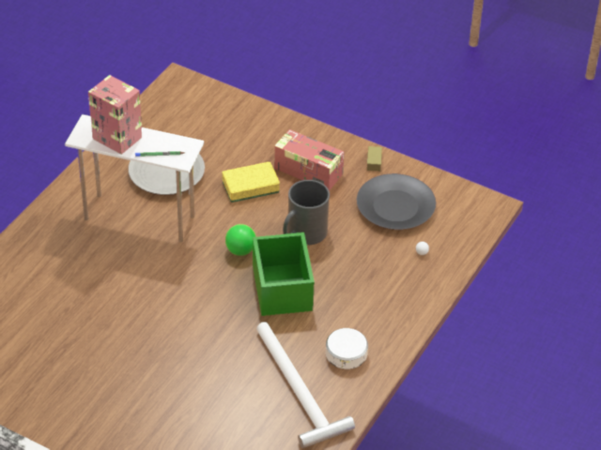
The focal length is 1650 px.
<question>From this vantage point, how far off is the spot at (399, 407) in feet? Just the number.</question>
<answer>13.6</answer>
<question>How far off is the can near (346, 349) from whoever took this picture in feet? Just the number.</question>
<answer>10.8</answer>
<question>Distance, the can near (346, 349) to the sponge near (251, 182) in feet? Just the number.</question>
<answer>1.7</answer>
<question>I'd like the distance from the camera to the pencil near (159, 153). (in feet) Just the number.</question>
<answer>11.2</answer>
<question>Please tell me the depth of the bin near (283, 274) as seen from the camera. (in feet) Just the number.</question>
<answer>11.4</answer>
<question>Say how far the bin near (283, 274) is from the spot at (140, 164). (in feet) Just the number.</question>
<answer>1.5</answer>
